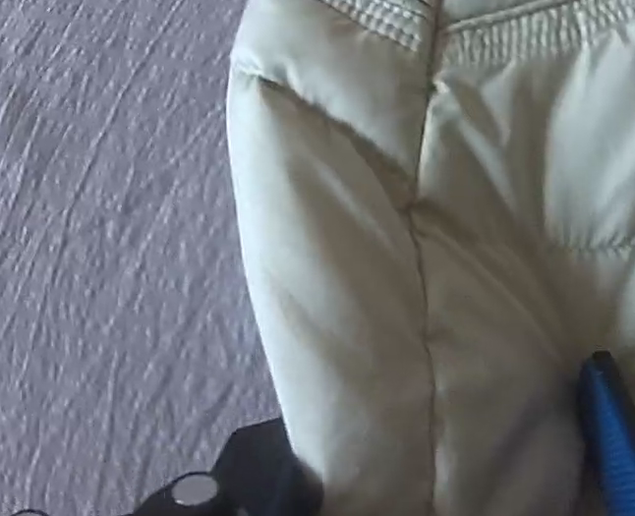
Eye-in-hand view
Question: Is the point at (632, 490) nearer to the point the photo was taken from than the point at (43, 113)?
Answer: Yep

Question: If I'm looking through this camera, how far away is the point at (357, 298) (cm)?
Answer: 9.6 centimetres

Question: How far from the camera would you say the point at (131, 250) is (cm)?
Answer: 13.3 centimetres

